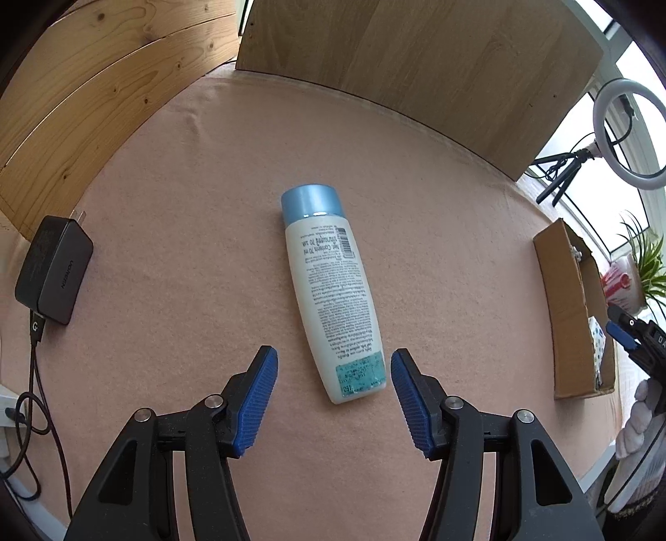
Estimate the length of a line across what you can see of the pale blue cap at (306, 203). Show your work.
Actual size: about 4.0 cm
Opposite edges: (282, 207), (339, 198)
Size in the image = sqrt((339 - 282)^2 + (207 - 198)^2) = 58 px
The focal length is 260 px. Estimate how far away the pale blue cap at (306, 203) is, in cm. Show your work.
Depth = focal length * actual size / size in the image = 260 * 4.0 / 58 = 17.9 cm
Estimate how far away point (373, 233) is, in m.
0.208
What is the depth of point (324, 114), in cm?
26.5
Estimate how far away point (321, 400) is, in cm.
14.5
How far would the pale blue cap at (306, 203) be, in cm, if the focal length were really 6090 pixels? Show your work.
Depth = focal length * actual size / size in the image = 6090 * 4.0 / 58 = 420.0 cm
